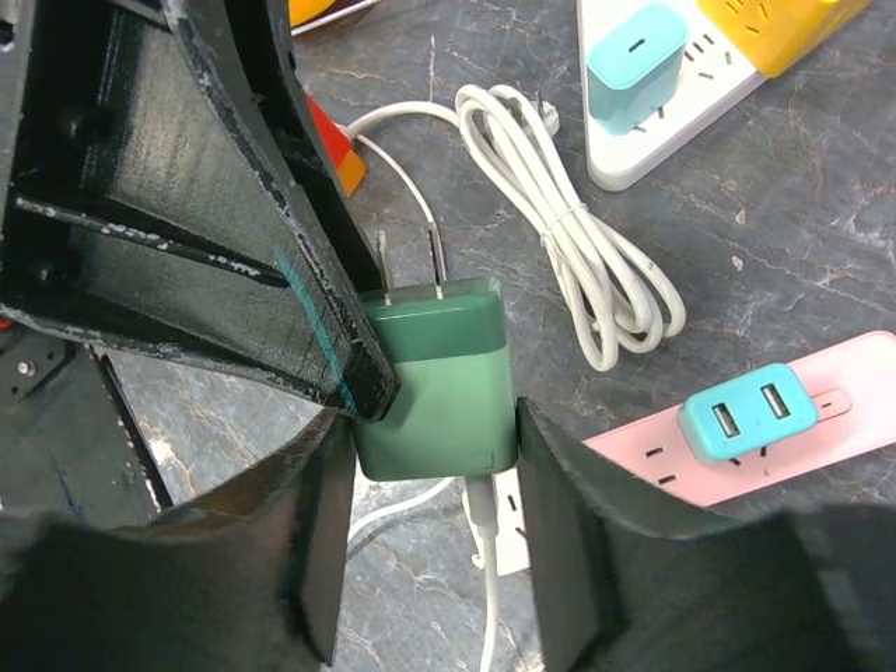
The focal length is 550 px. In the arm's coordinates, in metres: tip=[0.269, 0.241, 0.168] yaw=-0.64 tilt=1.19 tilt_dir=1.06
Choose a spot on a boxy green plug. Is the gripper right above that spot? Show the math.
Boxy green plug: at (450, 426)
Spot straight below the gripper: (438, 413)
Error right in the image ≈ 0.008 m
Error up in the image ≈ -0.006 m
Image right, in the arm's axes = (cos(yaw), sin(yaw)) = (cos(-0.64), sin(-0.64)) = (0.802, -0.597)
Image up, in the arm's axes = (-sin(yaw), cos(yaw)) = (0.597, 0.802)
Move = error right × image right + error up × image up = 0.008 × (0.802, -0.597) + (-0.006) × (0.597, 0.802) = (0.003, -0.010) m
Goal = tip + move = (0.269, 0.241) + (0.003, -0.010) = (0.272, 0.231) m
Distance to move = √(0.003² + (-0.010)²) = 0.010 m
Lined up (within 0.02 m)? 0.010 < 0.02, so yes
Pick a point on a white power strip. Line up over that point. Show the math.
White power strip: at (717, 77)
Spot straight below the gripper: (438, 413)
Error right in the image ≈ 0.111 m
Error up in the image ≈ 0.181 m
Image right, in the arm's axes = (cos(yaw), sin(yaw)) = (cos(-0.64), sin(-0.64)) = (0.802, -0.597)
Image up, in the arm's axes = (-sin(yaw), cos(yaw)) = (0.597, 0.802)
Move = error right × image right + error up × image up = 0.111 × (0.802, -0.597) + 0.181 × (0.597, 0.802) = (0.197, 0.079) m
Goal = tip + move = (0.269, 0.241) + (0.197, 0.079) = (0.466, 0.320) m
Distance to move = √(0.197² + 0.079²) = 0.212 m
Lined up to begin with (within 0.02 m)? 0.212 ≥ 0.02, so no
